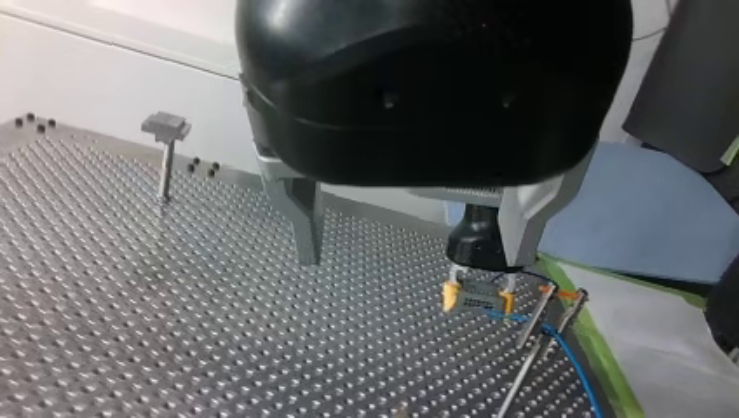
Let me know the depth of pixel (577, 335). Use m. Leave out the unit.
0.683
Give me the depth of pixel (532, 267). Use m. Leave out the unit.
0.836
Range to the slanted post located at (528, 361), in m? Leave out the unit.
0.429
